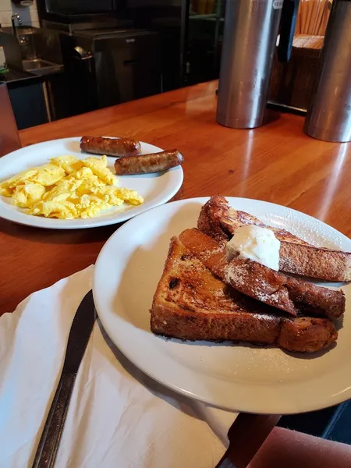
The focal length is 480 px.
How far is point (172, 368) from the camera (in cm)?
30.5
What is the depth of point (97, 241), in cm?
43.2
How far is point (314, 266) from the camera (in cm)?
37.1
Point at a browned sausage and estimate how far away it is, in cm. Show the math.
Location: (148, 163)
Edges: (115, 168), (183, 157)
Apparent size = √((183 − 115)² + (168 − 157)²) = 69 px
Real size ≈ 7.4 cm
Distance = focal length × real size ÷ apparent size = 480 × 7.4 ÷ 69 = 51.5 cm
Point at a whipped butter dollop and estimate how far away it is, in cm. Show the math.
Location: (255, 246)
Edges: (231, 239), (278, 253)
Apparent size = √((278 − 231)² + (253 − 239)²) = 49 px
Real size ≈ 3.6 cm
Distance = focal length × real size ÷ apparent size = 480 × 3.6 ÷ 49 = 35.3 cm
